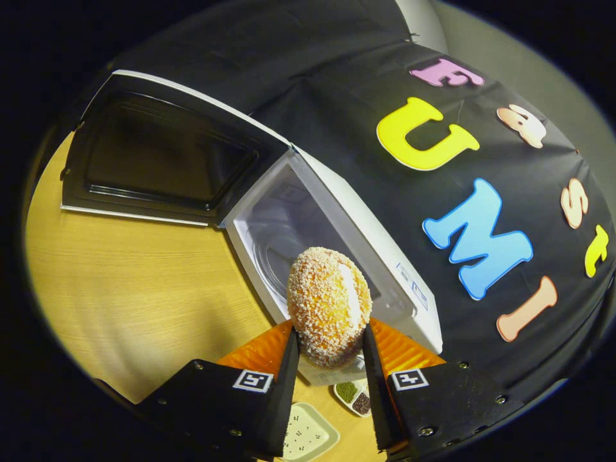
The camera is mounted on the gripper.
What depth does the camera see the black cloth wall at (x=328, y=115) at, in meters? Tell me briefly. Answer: Along the camera's viewing axis, the black cloth wall at (x=328, y=115) is 0.642 m out.
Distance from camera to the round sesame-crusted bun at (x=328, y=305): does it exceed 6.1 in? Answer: no
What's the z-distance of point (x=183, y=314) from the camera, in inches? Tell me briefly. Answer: The range from the camera to point (x=183, y=314) is 8.8 in.
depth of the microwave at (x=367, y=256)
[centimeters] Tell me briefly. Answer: The estimated depth of the microwave at (x=367, y=256) from the camera is 24.4 cm.
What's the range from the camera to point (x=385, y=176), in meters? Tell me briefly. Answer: The camera is separated from point (x=385, y=176) by 0.622 m.
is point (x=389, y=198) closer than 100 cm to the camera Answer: yes
